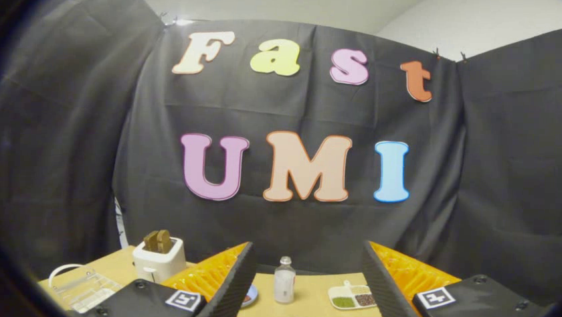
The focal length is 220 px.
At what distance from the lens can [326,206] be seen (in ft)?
2.833

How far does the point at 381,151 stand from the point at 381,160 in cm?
4.5

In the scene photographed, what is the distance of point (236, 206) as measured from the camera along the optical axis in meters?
0.868

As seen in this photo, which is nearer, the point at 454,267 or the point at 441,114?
the point at 454,267

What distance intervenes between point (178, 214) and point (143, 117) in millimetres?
558

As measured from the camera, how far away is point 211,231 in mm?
851

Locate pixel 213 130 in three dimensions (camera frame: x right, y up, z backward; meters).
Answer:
(-0.294, 0.137, -0.914)

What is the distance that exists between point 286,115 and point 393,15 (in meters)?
2.560

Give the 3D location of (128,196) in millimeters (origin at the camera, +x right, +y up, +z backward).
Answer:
(-762, -204, -870)

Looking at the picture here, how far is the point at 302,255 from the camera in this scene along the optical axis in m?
0.834

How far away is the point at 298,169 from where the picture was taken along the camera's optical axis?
888 millimetres

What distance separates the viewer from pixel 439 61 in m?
0.996

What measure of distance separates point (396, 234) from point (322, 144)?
0.564 m

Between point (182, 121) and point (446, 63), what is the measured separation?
159.1cm

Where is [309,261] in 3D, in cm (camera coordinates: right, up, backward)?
(10.6, -50.0, -82.9)

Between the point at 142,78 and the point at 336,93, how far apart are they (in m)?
1.056

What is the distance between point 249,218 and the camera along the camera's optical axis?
86.0 centimetres

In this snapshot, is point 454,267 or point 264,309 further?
point 454,267

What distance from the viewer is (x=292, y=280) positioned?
53.5 cm

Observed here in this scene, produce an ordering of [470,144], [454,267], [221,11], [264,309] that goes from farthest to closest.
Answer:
1. [221,11]
2. [470,144]
3. [454,267]
4. [264,309]

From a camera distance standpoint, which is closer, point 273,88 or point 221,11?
point 273,88

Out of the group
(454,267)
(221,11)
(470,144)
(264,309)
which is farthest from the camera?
(221,11)

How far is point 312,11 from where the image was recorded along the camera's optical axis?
2088 mm
